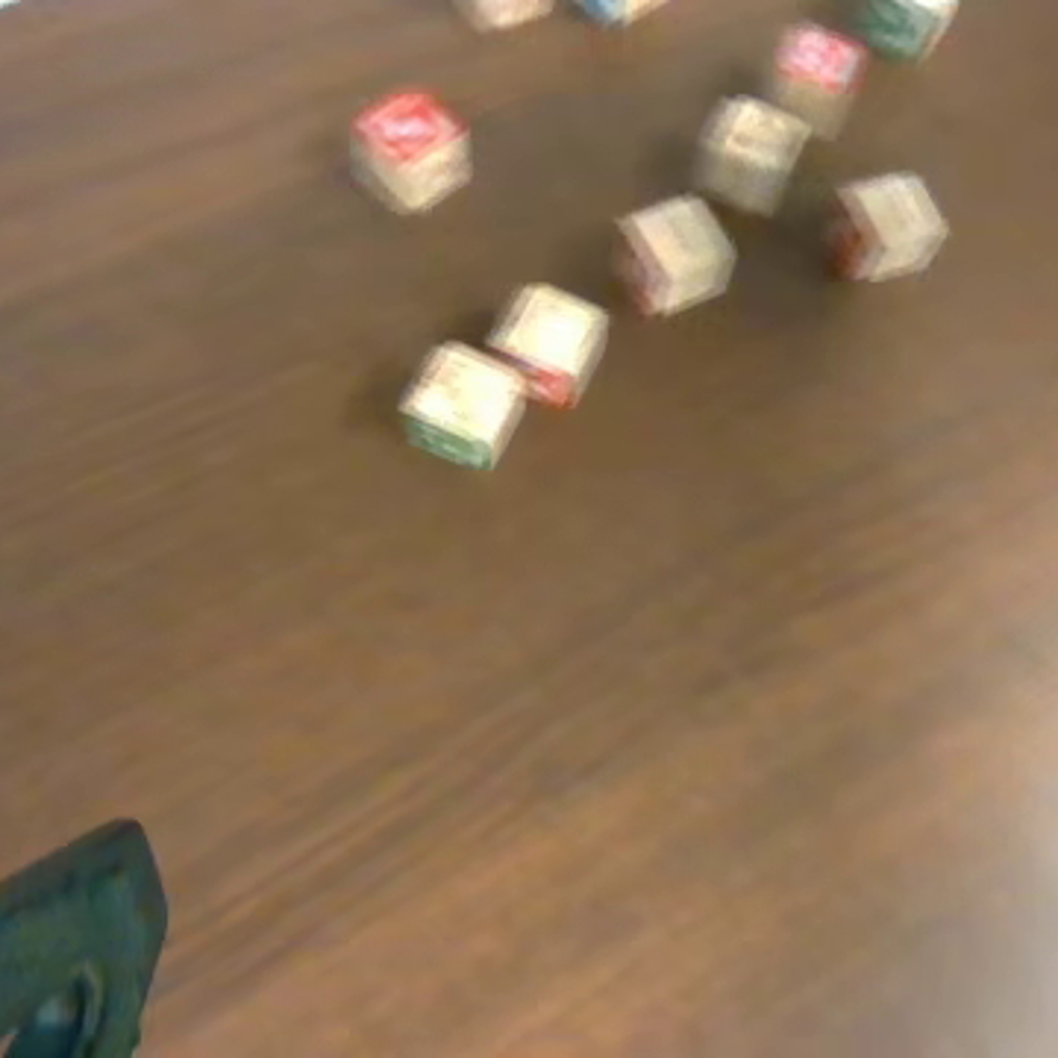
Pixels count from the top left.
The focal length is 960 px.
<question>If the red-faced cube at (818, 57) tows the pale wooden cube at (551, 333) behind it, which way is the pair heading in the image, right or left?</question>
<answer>right</answer>
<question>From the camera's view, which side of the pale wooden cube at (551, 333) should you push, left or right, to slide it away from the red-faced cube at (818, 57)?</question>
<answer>right</answer>
